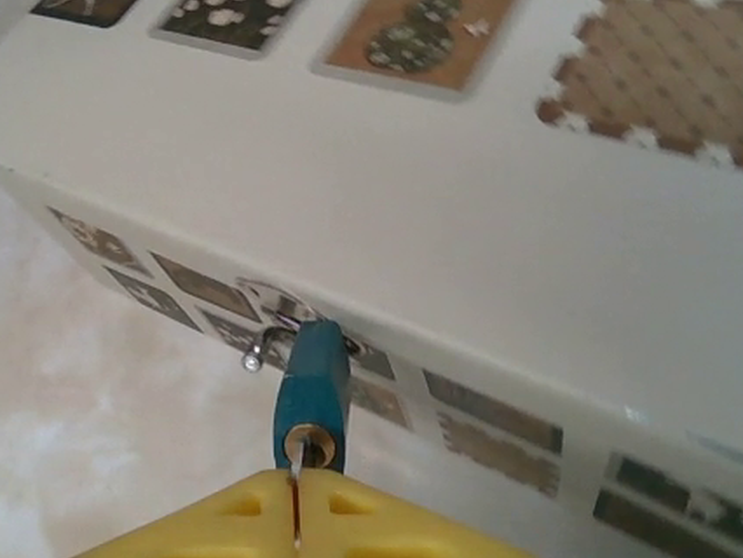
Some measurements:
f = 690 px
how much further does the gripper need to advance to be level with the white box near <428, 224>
4.4cm
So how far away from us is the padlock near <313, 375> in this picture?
10.5cm
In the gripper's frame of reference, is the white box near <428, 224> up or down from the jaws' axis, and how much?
up: 2.3cm
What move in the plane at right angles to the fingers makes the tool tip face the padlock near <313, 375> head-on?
right: 0.3cm, up: 0.9cm
